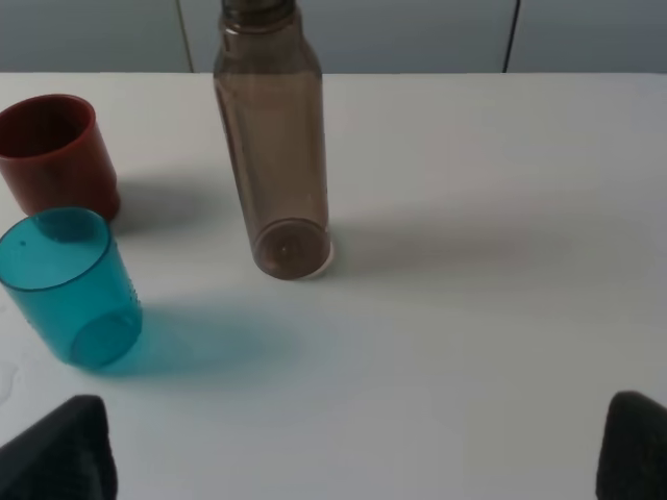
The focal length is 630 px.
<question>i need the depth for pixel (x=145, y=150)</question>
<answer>The distance from the camera to pixel (x=145, y=150) is 509 millimeters.</answer>
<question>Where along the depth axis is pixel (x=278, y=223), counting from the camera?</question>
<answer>The depth of pixel (x=278, y=223) is 371 millimeters.</answer>
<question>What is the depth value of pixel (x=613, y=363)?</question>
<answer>Pixel (x=613, y=363) lies at roughly 369 millimeters from the camera.</answer>
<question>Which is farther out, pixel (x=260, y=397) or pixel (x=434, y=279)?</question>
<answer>As for pixel (x=260, y=397) and pixel (x=434, y=279), the farther away is pixel (x=434, y=279).</answer>
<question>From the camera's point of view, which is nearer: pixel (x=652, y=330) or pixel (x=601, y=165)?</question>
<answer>In the comparison between pixel (x=652, y=330) and pixel (x=601, y=165), the closer to the camera is pixel (x=652, y=330).</answer>
